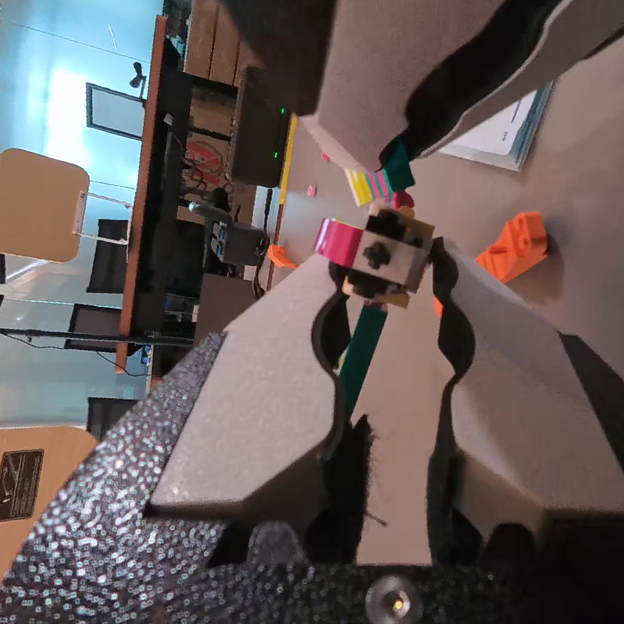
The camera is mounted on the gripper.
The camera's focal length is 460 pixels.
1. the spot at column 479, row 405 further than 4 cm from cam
Yes.
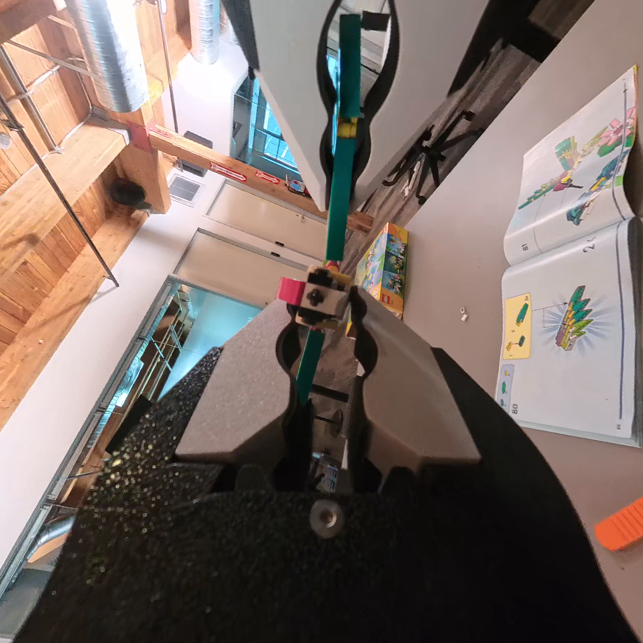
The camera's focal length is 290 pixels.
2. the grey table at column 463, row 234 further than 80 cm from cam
No.
